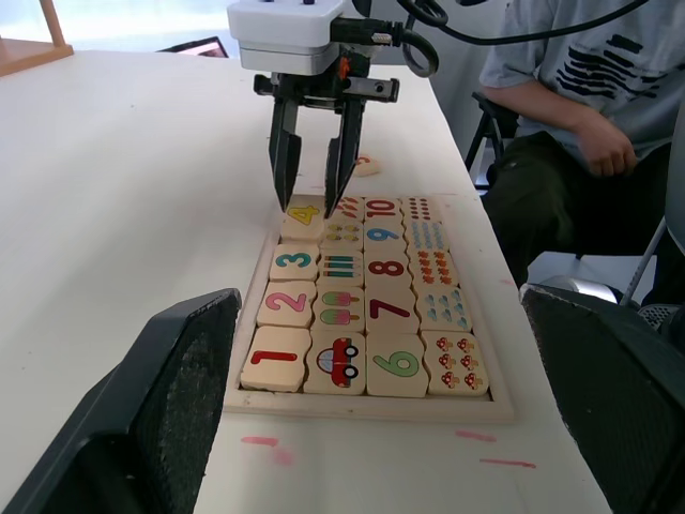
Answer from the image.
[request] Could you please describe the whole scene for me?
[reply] A wooden tray of puzzle tiles showing numbers and small pictures lies on a white table, with the dark fingers of a gripper at the left and right edges of the view. Another robot gripper, white and black, hangs over the far end of the tray. On the right, someone in a grey T-shirt and dark trousers sits beside the table.
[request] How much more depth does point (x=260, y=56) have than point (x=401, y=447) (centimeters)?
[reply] 3.2 cm, approximately.
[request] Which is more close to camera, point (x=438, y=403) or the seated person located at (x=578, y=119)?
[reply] That would be point (x=438, y=403).
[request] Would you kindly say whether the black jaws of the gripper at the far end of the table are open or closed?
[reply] The jaws are open, with a gap between them.
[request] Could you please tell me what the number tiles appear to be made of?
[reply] Light-coloured wood
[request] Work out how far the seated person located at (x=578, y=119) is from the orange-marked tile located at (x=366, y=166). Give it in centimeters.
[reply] My estimate is 66.7 cm.
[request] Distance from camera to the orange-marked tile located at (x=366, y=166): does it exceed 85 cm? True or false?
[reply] false
